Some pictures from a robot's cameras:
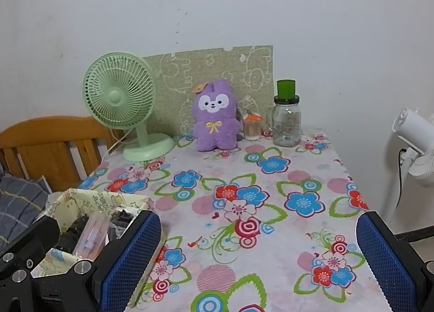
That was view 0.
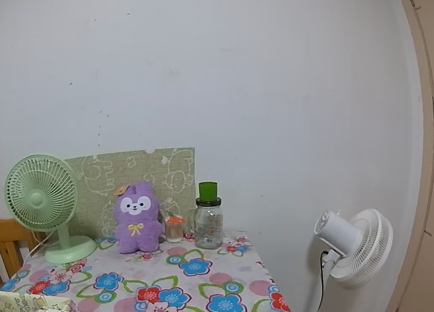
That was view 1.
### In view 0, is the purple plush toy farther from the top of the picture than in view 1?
No

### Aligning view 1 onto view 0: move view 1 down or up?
Up

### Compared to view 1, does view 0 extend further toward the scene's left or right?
Left

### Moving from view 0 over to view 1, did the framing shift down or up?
Up

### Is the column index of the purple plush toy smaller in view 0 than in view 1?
No

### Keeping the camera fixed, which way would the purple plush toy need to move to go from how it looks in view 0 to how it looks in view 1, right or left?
Left

